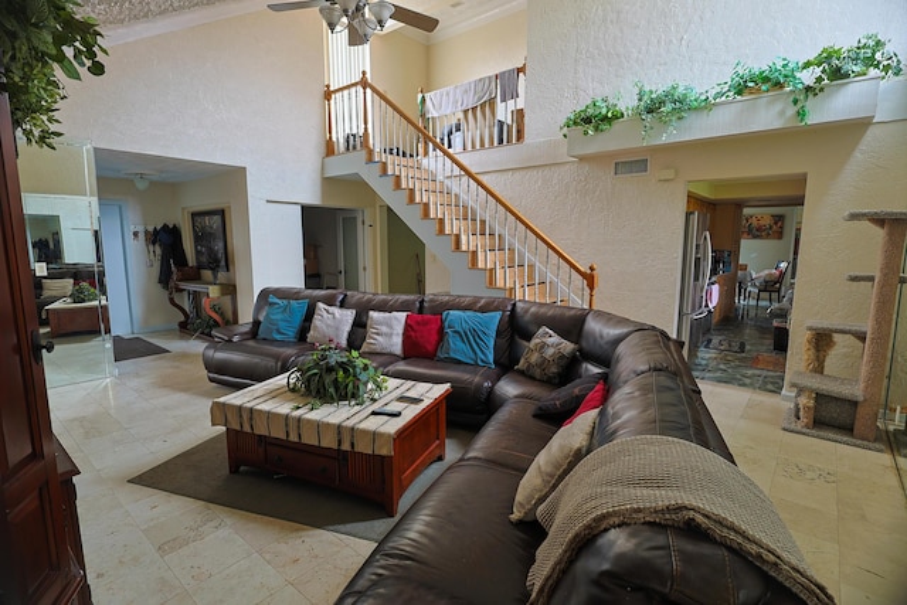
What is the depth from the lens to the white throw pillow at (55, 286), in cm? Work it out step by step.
Opposite edges: (41, 286), (73, 286)
Physical size across the view: about 31.2 cm
Size in pixels = 73 - 41 = 32 px
Focal length: about 440 px
Depth = focal length * physical size / size in pixels = 440 * 31.2 / 32 = 429.0 cm
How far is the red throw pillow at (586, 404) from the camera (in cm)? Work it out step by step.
Opposite edges: (604, 380), (565, 427)
Physical size across the view: about 29.5 cm
Size in pixels = sqrt((604 - 565)^2 + (427 - 380)^2) = 61 px
Depth = focal length * physical size / size in pixels = 440 * 29.5 / 61 = 212.8 cm
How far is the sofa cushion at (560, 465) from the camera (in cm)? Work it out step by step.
Opposite edges: (599, 408), (511, 521)
Physical size across the view: about 47.6 cm
Size in pixels = sqrt((599 - 511)^2 + (521 - 408)^2) = 143 px
Depth = focal length * physical size / size in pixels = 440 * 47.6 / 143 = 146.5 cm
